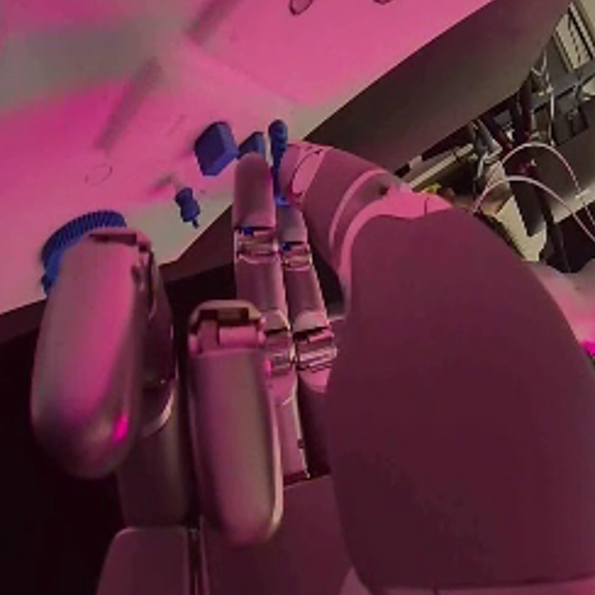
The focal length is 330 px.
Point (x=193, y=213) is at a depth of 0.217 m.
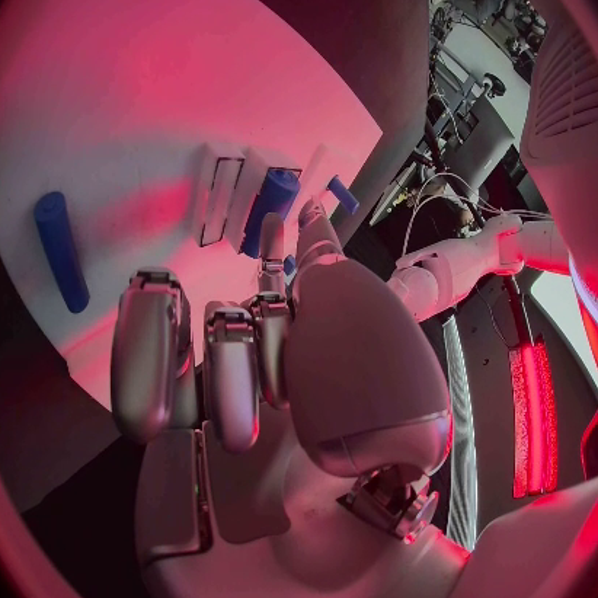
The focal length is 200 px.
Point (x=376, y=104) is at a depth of 0.175 m.
